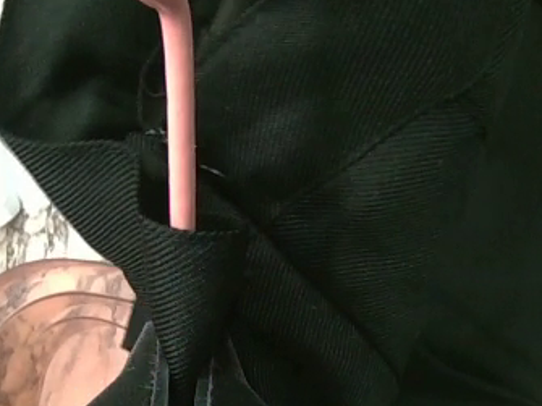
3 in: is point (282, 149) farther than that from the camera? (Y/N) Y.
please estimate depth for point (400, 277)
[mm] Approx. 157 mm.
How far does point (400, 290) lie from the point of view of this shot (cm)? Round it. Approx. 16 cm.
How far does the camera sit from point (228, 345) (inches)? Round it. Approx. 5 in.
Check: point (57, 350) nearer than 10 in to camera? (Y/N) N.
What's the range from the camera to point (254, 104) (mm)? Approx. 149 mm.
